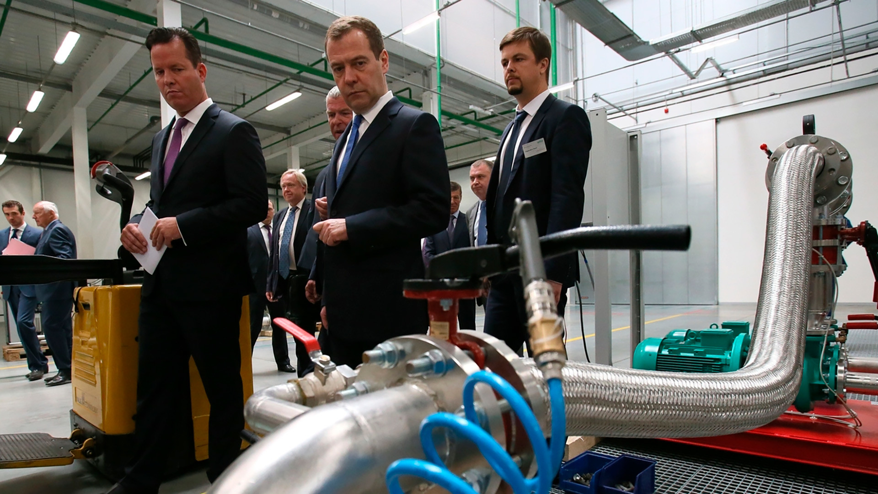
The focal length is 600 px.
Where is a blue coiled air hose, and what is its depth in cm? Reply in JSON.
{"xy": [489, 443], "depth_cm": 90.2}
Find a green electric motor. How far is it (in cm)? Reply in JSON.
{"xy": [696, 350], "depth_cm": 296.8}
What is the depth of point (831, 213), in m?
2.874
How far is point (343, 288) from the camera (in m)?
2.128
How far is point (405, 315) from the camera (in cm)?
212.7
